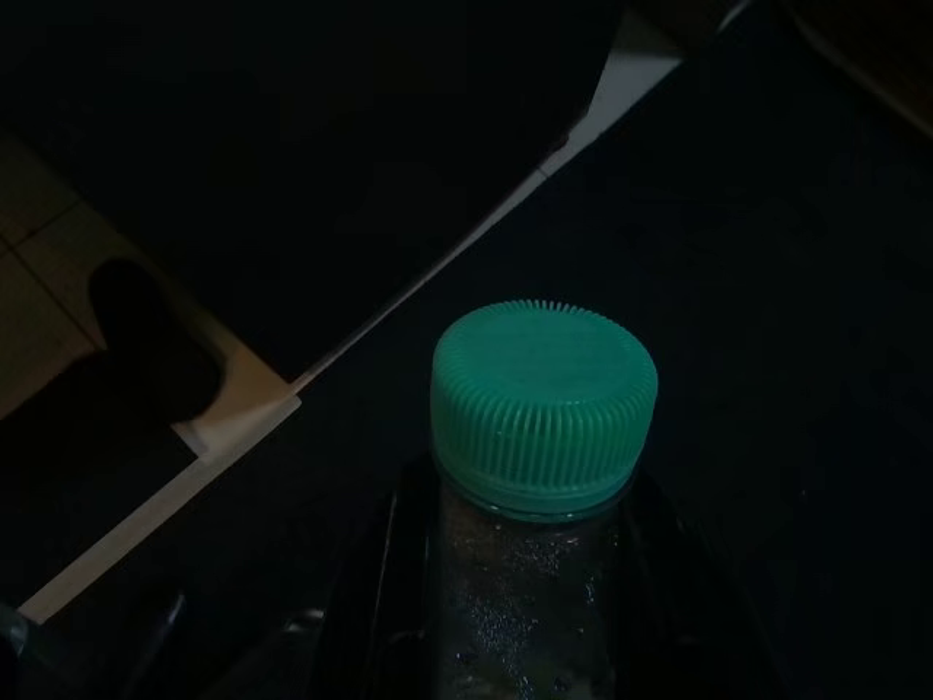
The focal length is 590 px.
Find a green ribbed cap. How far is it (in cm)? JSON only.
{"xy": [543, 385], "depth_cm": 6.8}
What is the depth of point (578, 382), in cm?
6.9
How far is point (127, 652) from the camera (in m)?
0.61
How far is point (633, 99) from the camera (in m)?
0.84
